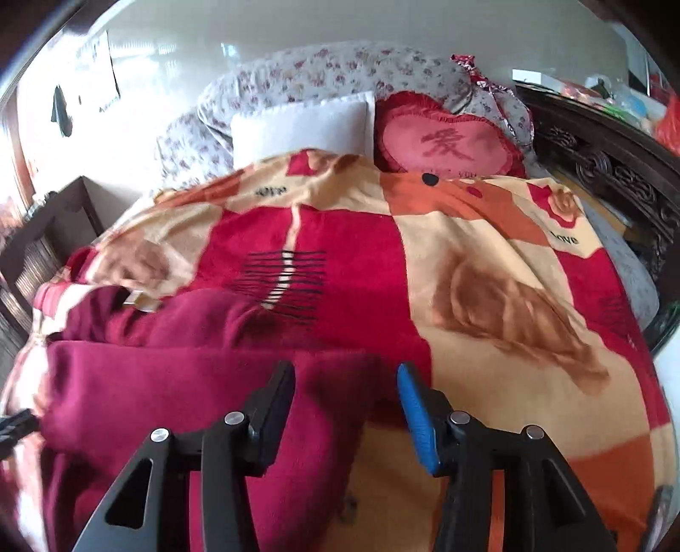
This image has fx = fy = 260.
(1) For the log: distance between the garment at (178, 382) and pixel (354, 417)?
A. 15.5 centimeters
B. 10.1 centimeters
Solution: B.
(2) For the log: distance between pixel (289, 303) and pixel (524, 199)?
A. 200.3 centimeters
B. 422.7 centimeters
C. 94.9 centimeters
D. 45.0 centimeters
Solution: D.
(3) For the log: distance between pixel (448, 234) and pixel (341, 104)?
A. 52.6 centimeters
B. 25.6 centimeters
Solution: A.
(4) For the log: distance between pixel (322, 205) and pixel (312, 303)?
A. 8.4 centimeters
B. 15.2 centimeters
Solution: B.
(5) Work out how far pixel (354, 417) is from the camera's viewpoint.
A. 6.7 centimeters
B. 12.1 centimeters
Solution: B.
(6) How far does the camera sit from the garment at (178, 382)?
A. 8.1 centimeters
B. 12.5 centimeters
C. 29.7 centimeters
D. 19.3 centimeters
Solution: B.
